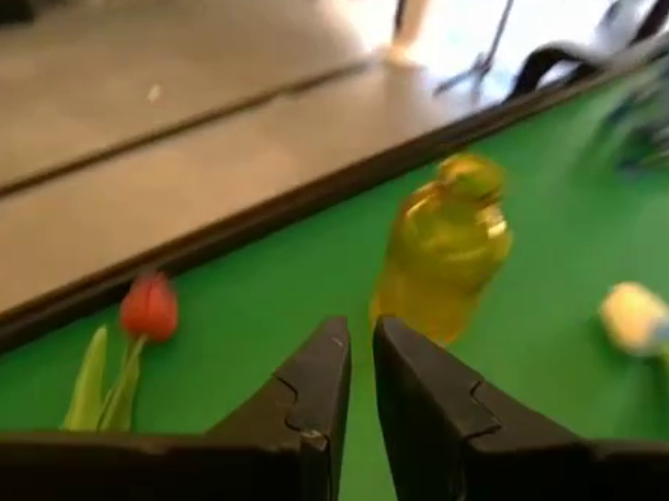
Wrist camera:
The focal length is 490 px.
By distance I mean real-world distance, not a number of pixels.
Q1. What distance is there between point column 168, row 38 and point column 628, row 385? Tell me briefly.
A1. ~2.31 m

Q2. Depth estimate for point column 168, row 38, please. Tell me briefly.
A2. Maybe 2.16 m.

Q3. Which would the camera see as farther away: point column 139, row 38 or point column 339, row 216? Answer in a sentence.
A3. The farther one is point column 139, row 38.

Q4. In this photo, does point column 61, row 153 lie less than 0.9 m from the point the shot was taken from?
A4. No

